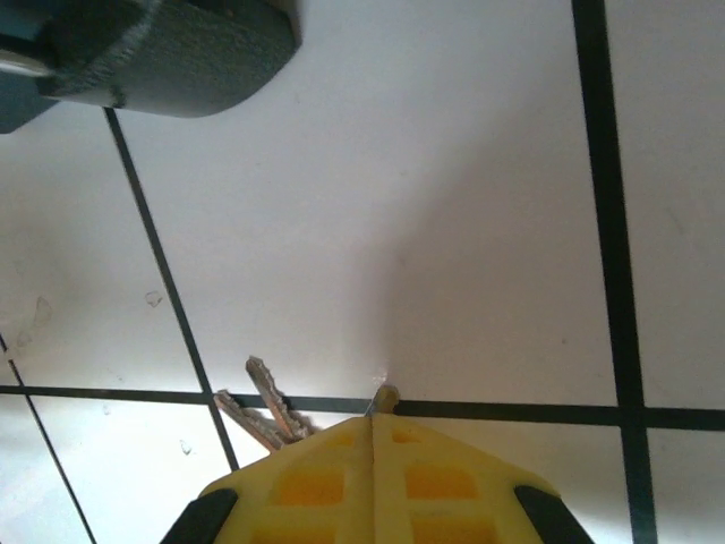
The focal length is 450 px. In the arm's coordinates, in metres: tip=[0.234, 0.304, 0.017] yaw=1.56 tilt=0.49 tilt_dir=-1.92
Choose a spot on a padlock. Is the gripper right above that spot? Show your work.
Padlock: at (170, 51)
Where the gripper would land: (384, 425)
Gap right in the image ≈ -0.024 m
Gap up in the image ≈ 0.074 m
Image right, in the arm's axes = (cos(yaw), sin(yaw)) = (cos(1.56), sin(1.56)) = (0.011, 1.000)
Image up, in the arm's axes = (-sin(yaw), cos(yaw)) = (-1.000, 0.011)
Move = gap right × image right + gap up × image up = -0.024 × (0.011, 1.000) + 0.074 × (-1.000, 0.011) = (-0.074, -0.023) m
Target = tip + move = (0.234, 0.304) + (-0.074, -0.023) = (0.160, 0.281) m
Distance to move = √((-0.074)² + (-0.023)²) = 0.077 m
Lined up (within 0.02 m)? 0.077 ≥ 0.02, so no
